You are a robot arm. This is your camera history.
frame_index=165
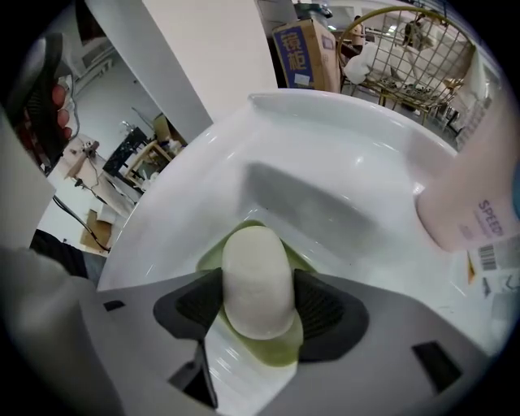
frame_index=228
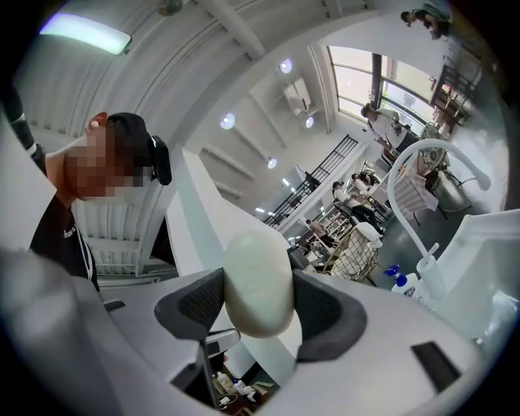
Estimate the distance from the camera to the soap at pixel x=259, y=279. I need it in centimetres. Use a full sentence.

The camera sees the soap at pixel x=259, y=279 at a depth of 7.9 centimeters.

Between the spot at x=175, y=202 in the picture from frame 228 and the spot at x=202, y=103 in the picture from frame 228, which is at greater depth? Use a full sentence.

Between the spot at x=175, y=202 in the picture from frame 228 and the spot at x=202, y=103 in the picture from frame 228, the greater distance from the camera belongs to the spot at x=175, y=202 in the picture from frame 228.

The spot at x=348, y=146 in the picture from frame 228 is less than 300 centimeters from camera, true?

Nope

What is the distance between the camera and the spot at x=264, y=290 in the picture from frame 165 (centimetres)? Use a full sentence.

The spot at x=264, y=290 in the picture from frame 165 sits 7.6 centimeters from the camera.

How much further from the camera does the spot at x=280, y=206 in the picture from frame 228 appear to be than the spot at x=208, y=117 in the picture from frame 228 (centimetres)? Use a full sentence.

The distance from the camera to the spot at x=280, y=206 in the picture from frame 228 exceeds that to the spot at x=208, y=117 in the picture from frame 228 by 520.3 centimeters.

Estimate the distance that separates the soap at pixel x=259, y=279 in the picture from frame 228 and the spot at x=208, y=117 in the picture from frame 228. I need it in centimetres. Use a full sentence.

distance from the soap at pixel x=259, y=279 in the picture from frame 228 to the spot at x=208, y=117 in the picture from frame 228 is roughly 148.2 centimeters

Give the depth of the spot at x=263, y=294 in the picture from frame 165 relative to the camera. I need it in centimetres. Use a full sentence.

The spot at x=263, y=294 in the picture from frame 165 sits 7.6 centimeters from the camera.

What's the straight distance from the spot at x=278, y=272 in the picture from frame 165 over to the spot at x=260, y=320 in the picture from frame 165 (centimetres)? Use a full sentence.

The segment joining the spot at x=278, y=272 in the picture from frame 165 and the spot at x=260, y=320 in the picture from frame 165 has a length of 3.8 centimeters.

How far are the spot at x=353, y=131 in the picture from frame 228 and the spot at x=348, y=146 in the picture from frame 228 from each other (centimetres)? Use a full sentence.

Between the spot at x=353, y=131 in the picture from frame 228 and the spot at x=348, y=146 in the picture from frame 228, the distance is 68.1 centimeters.

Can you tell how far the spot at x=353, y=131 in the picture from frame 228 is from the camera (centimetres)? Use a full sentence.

Looking through the camera, the spot at x=353, y=131 in the picture from frame 228 is about 416.6 centimeters away.

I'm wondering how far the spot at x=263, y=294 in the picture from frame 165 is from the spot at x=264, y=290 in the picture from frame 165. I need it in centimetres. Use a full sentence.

The Euclidean distance from the spot at x=264, y=290 in the picture from frame 165 to the spot at x=263, y=294 in the picture from frame 165 measures 0.3 centimeters.

